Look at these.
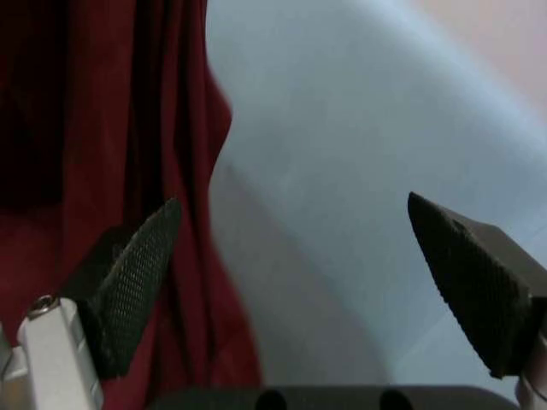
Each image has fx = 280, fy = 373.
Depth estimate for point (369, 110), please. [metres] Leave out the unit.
0.47
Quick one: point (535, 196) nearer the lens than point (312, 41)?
Yes.
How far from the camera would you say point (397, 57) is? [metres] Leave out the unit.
0.44
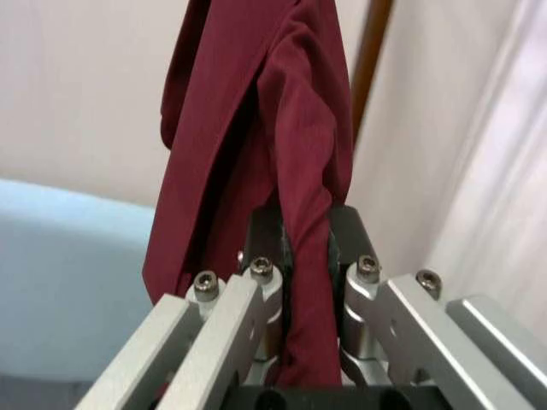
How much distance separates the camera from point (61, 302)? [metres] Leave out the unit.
0.71
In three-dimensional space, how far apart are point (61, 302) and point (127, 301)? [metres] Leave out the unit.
0.18
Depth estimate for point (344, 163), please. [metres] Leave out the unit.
0.14
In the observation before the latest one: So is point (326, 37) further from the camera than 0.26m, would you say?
Yes.
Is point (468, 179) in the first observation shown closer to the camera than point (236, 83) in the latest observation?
No.
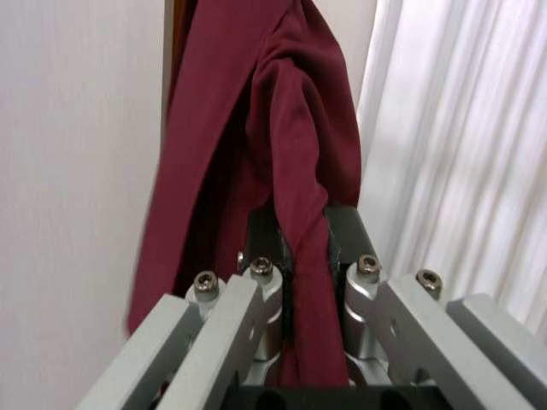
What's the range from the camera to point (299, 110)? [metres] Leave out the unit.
0.11
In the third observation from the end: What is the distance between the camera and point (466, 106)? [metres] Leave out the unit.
0.41
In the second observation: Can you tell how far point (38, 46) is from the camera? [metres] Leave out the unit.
0.60
